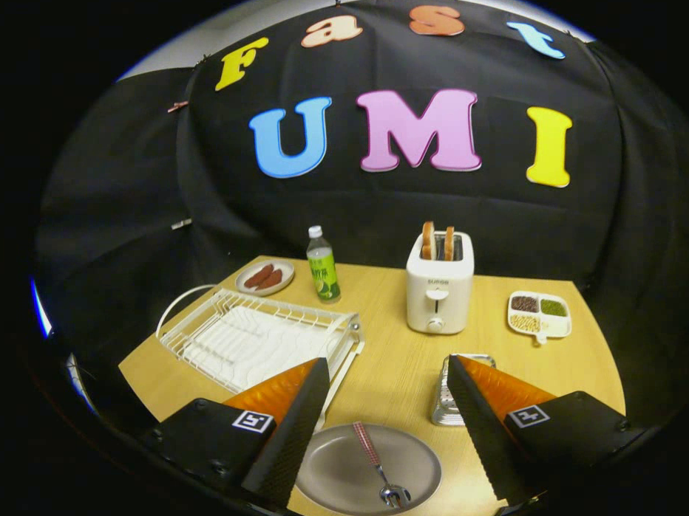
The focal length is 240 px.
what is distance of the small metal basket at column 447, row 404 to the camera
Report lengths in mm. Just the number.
231
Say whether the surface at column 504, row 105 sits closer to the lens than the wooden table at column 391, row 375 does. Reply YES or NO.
NO
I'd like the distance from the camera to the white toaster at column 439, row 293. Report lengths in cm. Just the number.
38.5
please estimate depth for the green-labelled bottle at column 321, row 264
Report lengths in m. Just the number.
0.563
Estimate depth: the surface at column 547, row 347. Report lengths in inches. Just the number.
12.5
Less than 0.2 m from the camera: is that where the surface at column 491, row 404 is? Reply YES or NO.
YES
